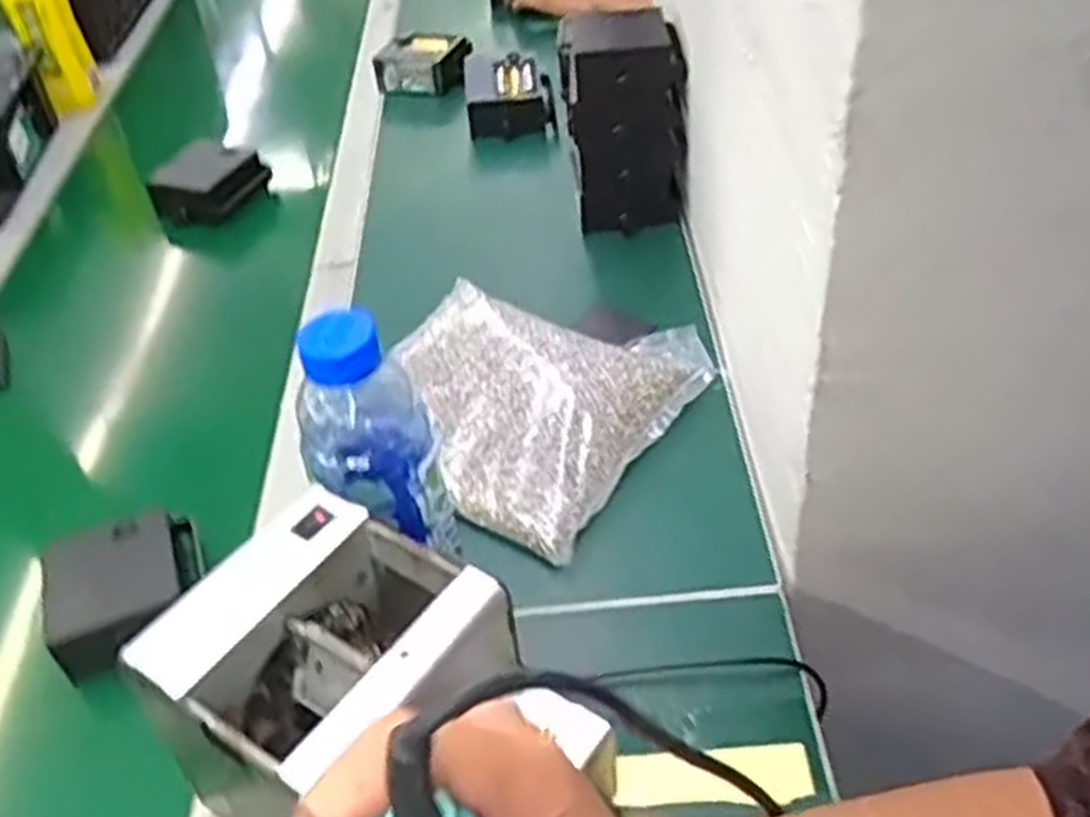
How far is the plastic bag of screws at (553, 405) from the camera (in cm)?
74.0
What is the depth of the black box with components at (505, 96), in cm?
107.3
